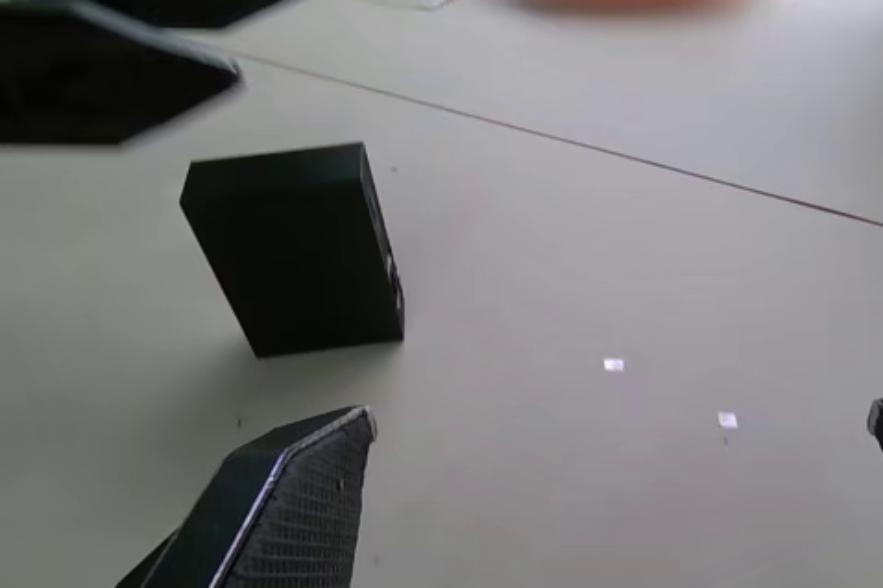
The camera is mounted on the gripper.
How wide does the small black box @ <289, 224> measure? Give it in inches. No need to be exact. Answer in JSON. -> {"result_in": 2}
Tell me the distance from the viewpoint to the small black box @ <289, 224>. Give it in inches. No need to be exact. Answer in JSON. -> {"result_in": 7}
